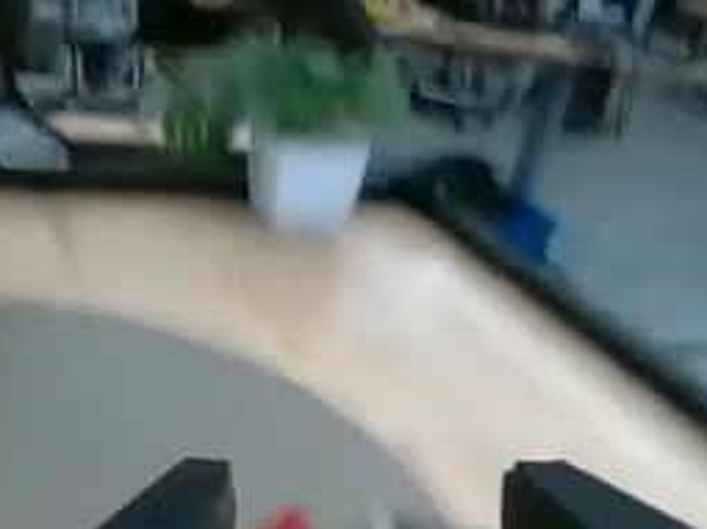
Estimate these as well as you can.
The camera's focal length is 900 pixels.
| nearer item, pixel column 1, row 386 vs pixel column 331, row 347 | pixel column 1, row 386 |
| 3D distance between pixel column 367, row 444 and pixel column 217, row 452 | 7.4 centimeters |
| depth of pixel column 79, row 40 | 209.9 centimeters |
| pixel column 225, row 411 / pixel column 331, row 347 distance | 10.1 centimeters |
